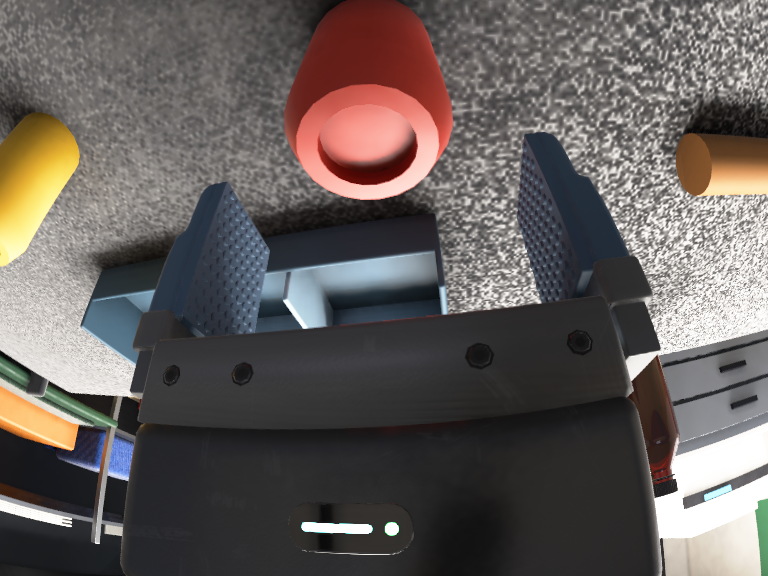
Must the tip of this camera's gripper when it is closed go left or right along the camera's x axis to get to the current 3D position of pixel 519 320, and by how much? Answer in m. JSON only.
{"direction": "right", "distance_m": 0.025}

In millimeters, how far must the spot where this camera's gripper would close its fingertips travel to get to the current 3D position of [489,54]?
104

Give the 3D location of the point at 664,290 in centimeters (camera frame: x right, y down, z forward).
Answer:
(29.5, 0.3, 33.8)

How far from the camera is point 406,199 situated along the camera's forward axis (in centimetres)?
24.4

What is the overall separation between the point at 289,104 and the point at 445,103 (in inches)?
1.90

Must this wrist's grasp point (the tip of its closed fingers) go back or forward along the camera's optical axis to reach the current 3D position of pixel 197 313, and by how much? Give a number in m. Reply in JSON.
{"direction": "back", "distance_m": 0.031}

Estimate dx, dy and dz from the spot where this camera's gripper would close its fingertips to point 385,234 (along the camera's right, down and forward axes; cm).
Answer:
(0.3, -0.4, 12.2)

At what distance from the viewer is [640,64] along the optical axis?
15.4cm

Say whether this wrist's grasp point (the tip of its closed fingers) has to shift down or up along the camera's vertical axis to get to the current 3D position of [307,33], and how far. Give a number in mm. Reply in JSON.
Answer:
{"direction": "up", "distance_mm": 87}

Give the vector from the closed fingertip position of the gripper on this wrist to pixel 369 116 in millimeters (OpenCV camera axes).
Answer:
(-3, -21, -16)

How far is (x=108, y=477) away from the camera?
256.0 centimetres

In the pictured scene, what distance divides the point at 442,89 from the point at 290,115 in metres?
0.047

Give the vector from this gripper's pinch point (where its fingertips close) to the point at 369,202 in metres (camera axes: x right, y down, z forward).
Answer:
(-0.008, -0.024, 0.118)

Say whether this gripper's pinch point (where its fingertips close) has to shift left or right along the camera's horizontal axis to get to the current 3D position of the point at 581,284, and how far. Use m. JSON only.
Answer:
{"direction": "right", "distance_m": 0.046}

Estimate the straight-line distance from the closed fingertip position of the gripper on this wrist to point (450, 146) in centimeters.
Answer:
10.4

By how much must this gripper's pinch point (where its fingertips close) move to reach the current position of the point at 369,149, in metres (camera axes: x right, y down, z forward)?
(-0.003, -0.014, -0.006)

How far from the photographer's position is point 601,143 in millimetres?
201

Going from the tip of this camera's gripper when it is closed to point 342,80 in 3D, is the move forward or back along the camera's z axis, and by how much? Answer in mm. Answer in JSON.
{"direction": "back", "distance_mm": 31}

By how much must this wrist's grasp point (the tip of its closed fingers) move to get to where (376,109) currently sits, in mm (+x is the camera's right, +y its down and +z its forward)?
(-1, -23, -18)

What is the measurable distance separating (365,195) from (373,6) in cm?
8.0
